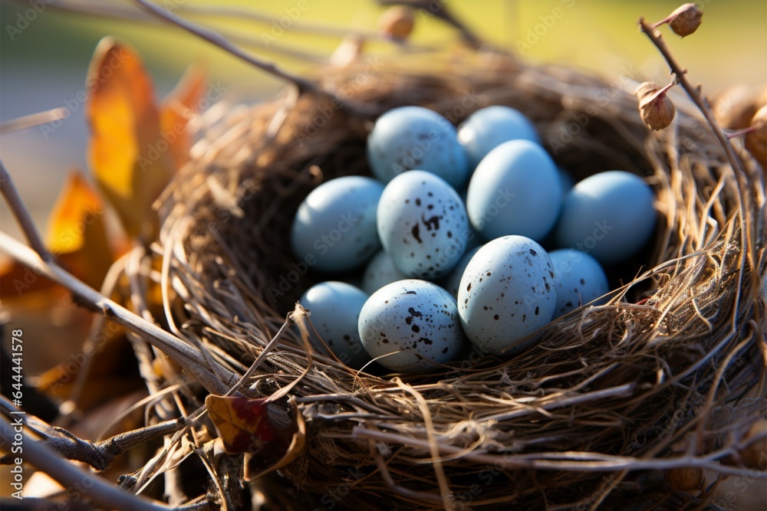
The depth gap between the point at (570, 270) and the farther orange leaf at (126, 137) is 3.6 cm.
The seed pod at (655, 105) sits 18.3 cm from the camera.
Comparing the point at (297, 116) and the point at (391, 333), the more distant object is the point at (297, 116).
